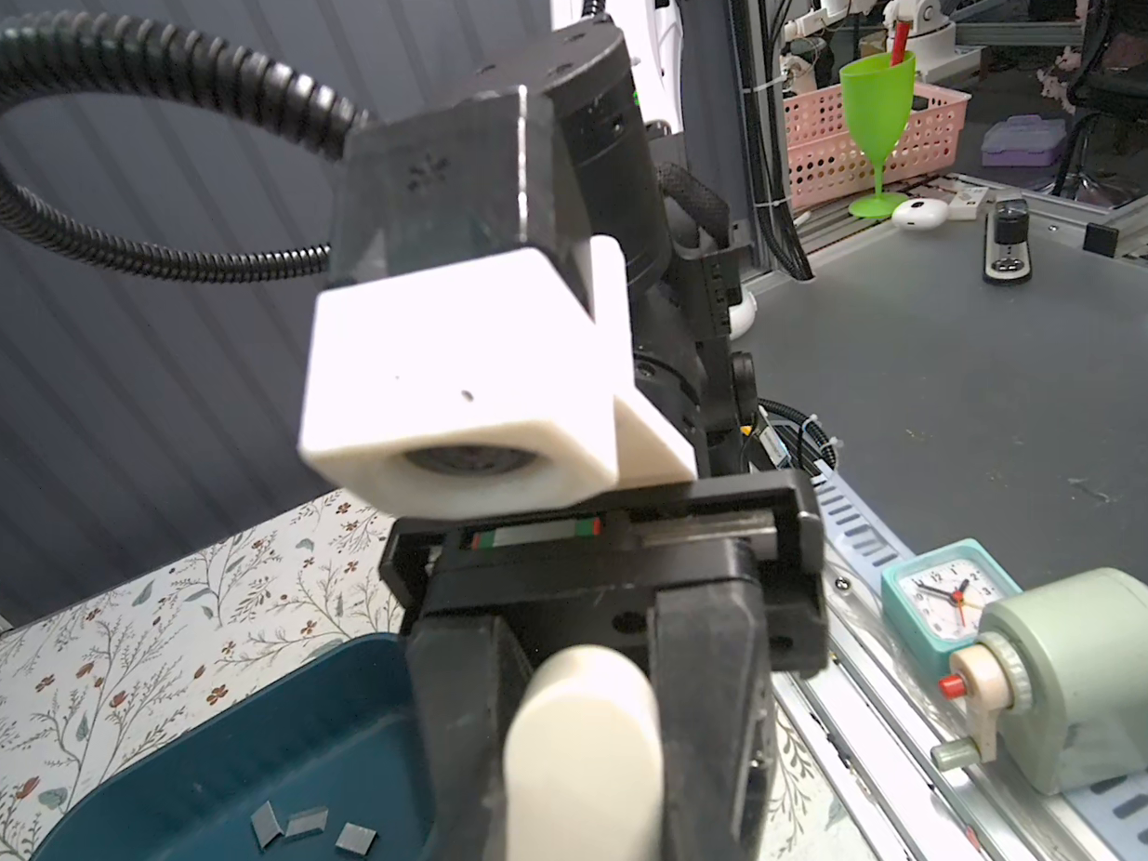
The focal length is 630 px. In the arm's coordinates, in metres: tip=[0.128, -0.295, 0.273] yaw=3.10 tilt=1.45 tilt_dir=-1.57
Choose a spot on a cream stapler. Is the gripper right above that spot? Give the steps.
Cream stapler: at (582, 784)
Spot straight below the gripper: (577, 788)
Offset right in the image ≈ 0.004 m
Offset up in the image ≈ -0.005 m
Image right, in the arm's axes = (cos(yaw), sin(yaw)) = (cos(3.10), sin(3.10)) = (-0.999, 0.042)
Image up, in the arm's axes = (-sin(yaw), cos(yaw)) = (-0.042, -0.999)
Move = offset right × image right + offset up × image up = 0.004 × (-0.999, 0.042) + (-0.005) × (-0.042, -0.999) = (-0.004, 0.005) m
Target = tip + move = (0.128, -0.295) + (-0.004, 0.005) = (0.124, -0.290) m
Length of the move = √((-0.004)² + 0.005²) = 0.006 m
Lined up (within 0.02 m)? 0.006 < 0.02, so yes
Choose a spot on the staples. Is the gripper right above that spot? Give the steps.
Staples: at (270, 832)
Spot straight below the gripper: (577, 788)
Offset right in the image ≈ -0.285 m
Offset up in the image ≈ 0.142 m, after correcting for the viewing angle (in raw pixels, the point is below the landing spot)
Image right, in the arm's axes = (cos(yaw), sin(yaw)) = (cos(3.10), sin(3.10)) = (-0.999, 0.042)
Image up, in the arm's axes = (-sin(yaw), cos(yaw)) = (-0.042, -0.999)
Move = offset right × image right + offset up × image up = -0.285 × (-0.999, 0.042) + 0.142 × (-0.042, -0.999) = (0.279, -0.154) m
Target = tip + move = (0.128, -0.295) + (0.279, -0.154) = (0.407, -0.449) m
Length of the move = √(0.279² + (-0.154)²) = 0.319 m
Lined up (within 0.02 m)? 0.319 ≥ 0.02, so no
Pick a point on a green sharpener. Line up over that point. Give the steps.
Green sharpener: at (1078, 678)
Spot straight below the gripper: (577, 788)
Offset right in the image ≈ 0.155 m
Offset up in the image ≈ 0.108 m
Image right, in the arm's axes = (cos(yaw), sin(yaw)) = (cos(3.10), sin(3.10)) = (-0.999, 0.042)
Image up, in the arm's axes = (-sin(yaw), cos(yaw)) = (-0.042, -0.999)
Move = offset right × image right + offset up × image up = 0.155 × (-0.999, 0.042) + 0.108 × (-0.042, -0.999) = (-0.159, -0.101) m
Target = tip + move = (0.128, -0.295) + (-0.159, -0.101) = (-0.031, -0.396) m
Length of the move = √((-0.159)² + (-0.101)²) = 0.188 m
Lined up before moving (within 0.02 m)? 0.188 ≥ 0.02, so no
